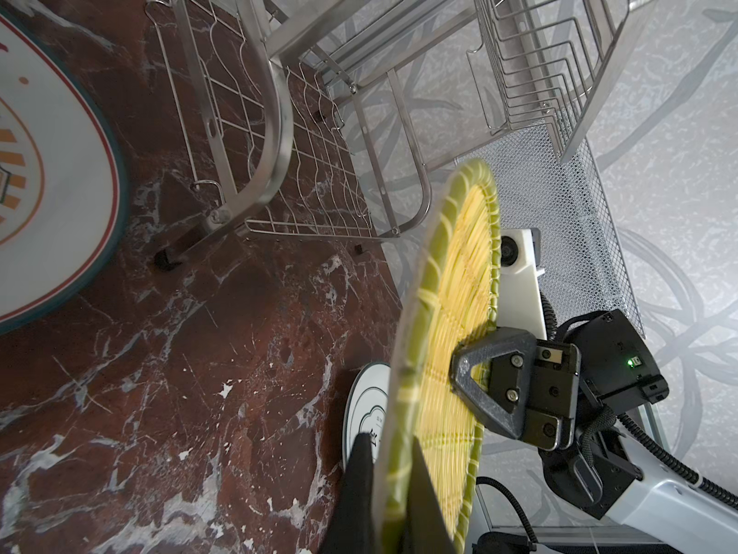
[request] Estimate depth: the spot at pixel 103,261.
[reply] 20.8 centimetres
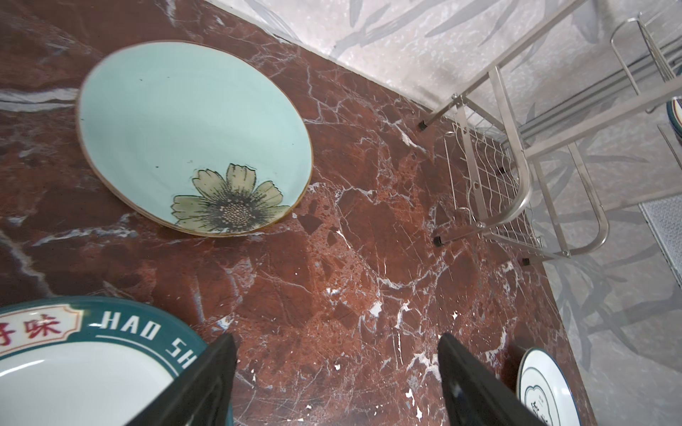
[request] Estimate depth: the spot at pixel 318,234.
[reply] 28.9 centimetres
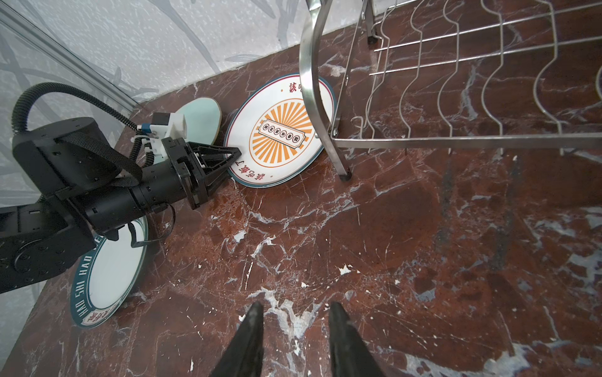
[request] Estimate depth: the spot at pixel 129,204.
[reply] 26.6 centimetres
